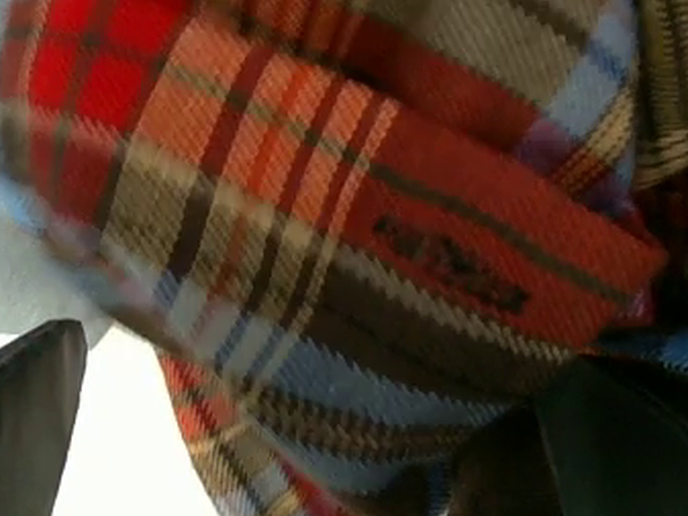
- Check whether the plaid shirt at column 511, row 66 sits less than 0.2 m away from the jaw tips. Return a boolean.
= true
